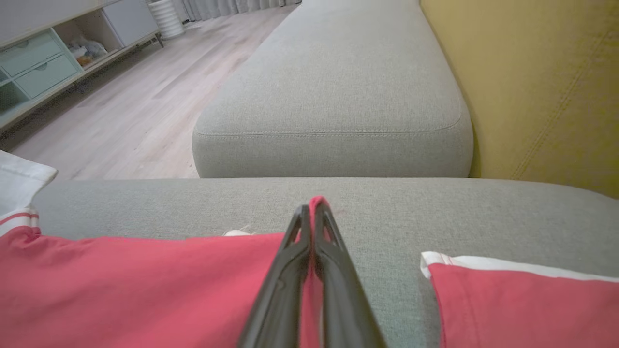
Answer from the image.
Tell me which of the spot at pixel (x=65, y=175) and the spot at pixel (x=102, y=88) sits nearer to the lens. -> The spot at pixel (x=65, y=175) sits closer.
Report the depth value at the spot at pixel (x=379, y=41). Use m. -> Depth: 0.580 m.
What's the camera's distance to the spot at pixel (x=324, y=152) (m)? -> I'd estimate 0.420 m.
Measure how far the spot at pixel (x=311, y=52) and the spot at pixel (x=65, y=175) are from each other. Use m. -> Best guess: 1.302 m.
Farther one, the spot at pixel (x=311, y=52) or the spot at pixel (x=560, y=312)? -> Farther: the spot at pixel (x=311, y=52)
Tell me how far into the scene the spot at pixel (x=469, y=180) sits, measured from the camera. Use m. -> 0.275 m.
